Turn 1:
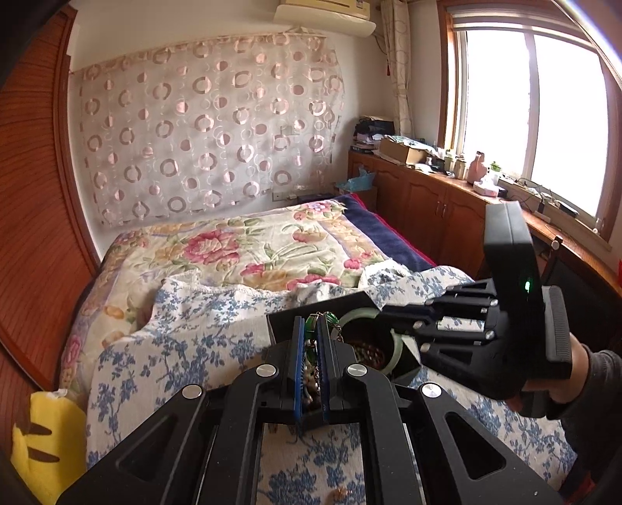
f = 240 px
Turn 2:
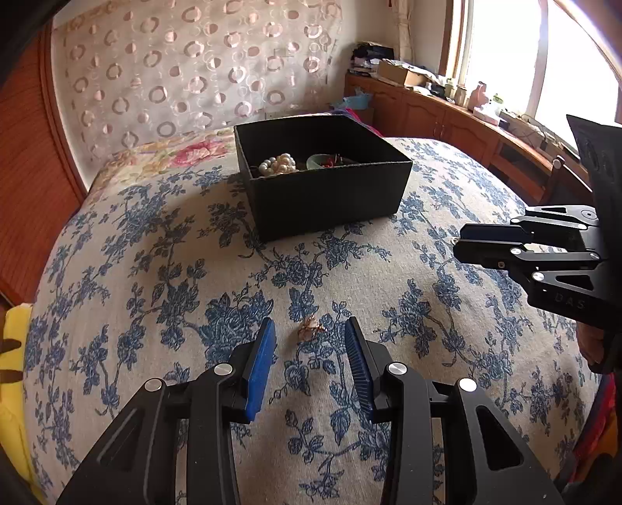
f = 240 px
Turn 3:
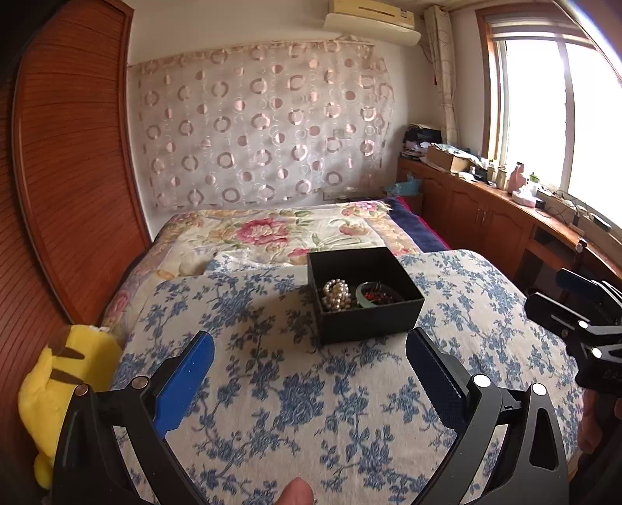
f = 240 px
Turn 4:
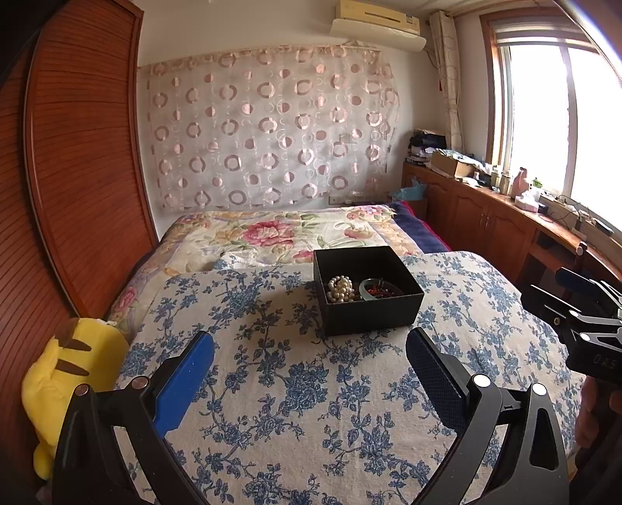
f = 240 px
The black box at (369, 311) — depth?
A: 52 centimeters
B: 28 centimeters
B
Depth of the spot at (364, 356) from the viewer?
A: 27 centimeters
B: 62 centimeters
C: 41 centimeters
A
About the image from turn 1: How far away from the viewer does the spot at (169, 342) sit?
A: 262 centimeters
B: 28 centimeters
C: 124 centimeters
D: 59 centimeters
B
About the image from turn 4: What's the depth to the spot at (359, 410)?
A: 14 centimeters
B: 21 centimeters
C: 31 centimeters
B
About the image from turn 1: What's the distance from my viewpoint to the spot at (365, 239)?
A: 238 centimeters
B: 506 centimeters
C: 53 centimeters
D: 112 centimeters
D
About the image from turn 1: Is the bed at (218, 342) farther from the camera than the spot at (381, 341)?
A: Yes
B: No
A
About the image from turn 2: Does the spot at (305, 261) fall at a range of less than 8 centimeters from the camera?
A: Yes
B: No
B
